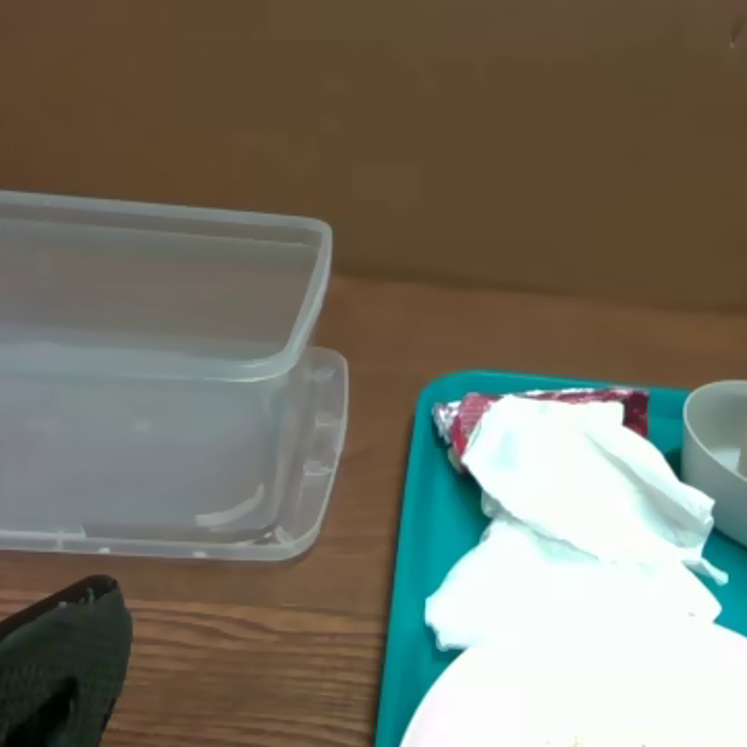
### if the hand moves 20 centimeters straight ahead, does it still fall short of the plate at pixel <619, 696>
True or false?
False.

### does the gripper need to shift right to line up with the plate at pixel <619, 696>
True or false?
True.

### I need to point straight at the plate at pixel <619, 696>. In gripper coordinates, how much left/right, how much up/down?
6.5 centimeters to the right, 15.6 centimeters down.

